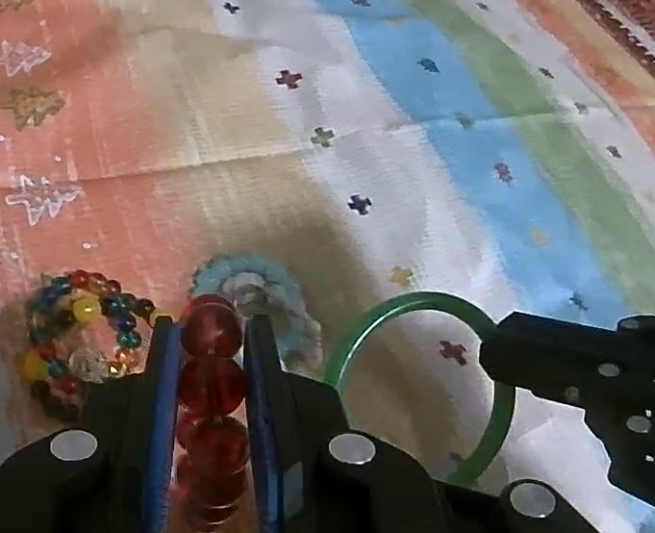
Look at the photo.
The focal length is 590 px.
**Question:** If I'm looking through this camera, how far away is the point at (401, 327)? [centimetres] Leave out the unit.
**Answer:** 33.5

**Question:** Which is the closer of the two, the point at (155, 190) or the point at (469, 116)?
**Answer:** point at (155, 190)

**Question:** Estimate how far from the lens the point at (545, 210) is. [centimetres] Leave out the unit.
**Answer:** 44.9

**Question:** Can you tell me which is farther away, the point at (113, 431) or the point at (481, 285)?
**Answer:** point at (481, 285)

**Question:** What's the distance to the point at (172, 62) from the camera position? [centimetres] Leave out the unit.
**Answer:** 39.5

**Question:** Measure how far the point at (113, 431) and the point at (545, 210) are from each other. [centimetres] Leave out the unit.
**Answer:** 42.4

